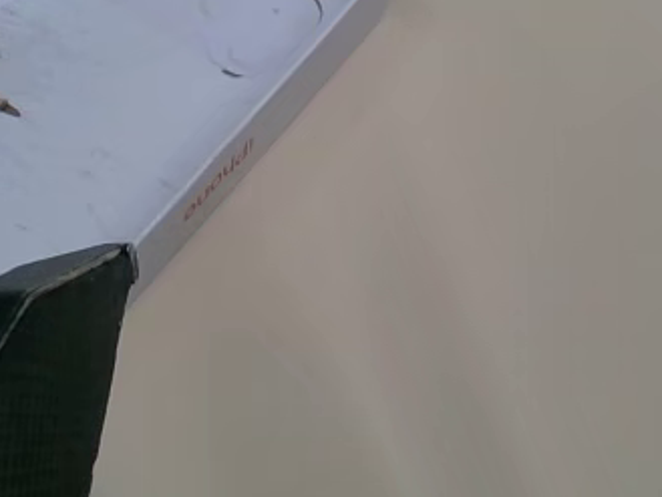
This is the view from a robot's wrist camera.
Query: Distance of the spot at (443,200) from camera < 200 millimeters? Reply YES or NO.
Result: NO
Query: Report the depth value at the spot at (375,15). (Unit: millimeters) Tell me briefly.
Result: The spot at (375,15) appears at a camera distance of 259 millimeters.
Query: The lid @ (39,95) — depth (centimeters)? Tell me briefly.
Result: The distance between the lens and the lid @ (39,95) is 22.9 centimeters.
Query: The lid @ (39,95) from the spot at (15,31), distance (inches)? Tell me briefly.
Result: The lid @ (39,95) and the spot at (15,31) are 1.0 inches apart.
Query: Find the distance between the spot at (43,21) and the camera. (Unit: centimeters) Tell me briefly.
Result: The spot at (43,21) has a depth from the camera of 24.2 centimeters.
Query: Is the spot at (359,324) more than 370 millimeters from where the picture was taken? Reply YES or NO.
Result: NO
